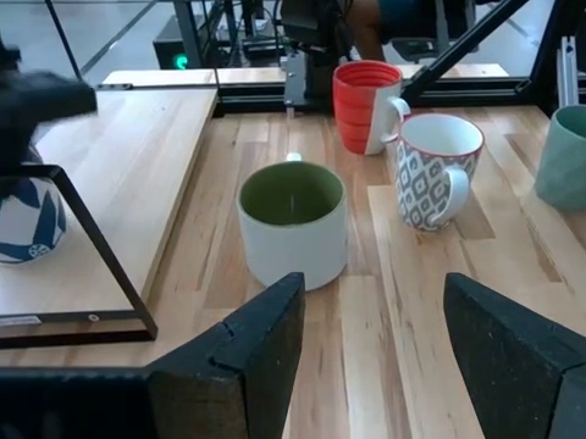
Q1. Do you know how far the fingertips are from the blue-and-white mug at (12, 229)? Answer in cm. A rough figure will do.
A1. 33 cm

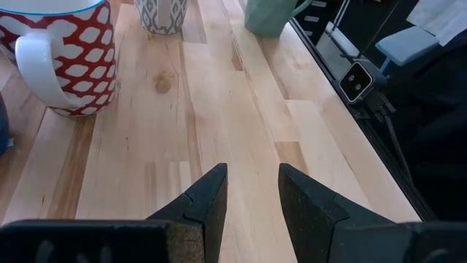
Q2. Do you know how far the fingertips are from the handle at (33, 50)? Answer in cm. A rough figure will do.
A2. 16 cm

